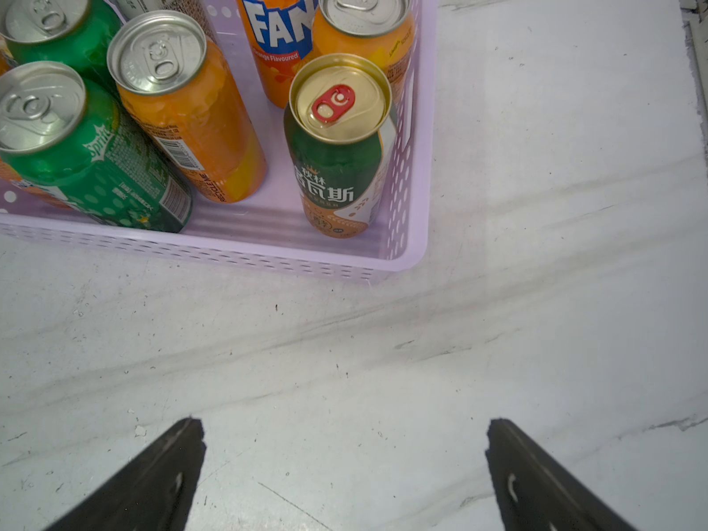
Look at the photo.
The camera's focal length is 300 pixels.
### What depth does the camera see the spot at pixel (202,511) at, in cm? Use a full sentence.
Along the camera's viewing axis, the spot at pixel (202,511) is 20.5 centimetres out.

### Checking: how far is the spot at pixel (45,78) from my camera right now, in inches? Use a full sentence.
The spot at pixel (45,78) lies at roughly 6.2 inches from the camera.

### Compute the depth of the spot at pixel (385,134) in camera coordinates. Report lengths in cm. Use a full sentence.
From where the picture was taken, the spot at pixel (385,134) is about 16.1 centimetres away.

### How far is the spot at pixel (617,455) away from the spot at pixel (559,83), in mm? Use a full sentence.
The Euclidean distance from the spot at pixel (617,455) to the spot at pixel (559,83) measures 317 millimetres.

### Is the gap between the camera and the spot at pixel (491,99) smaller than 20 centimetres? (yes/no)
no

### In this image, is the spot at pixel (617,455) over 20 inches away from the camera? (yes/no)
no

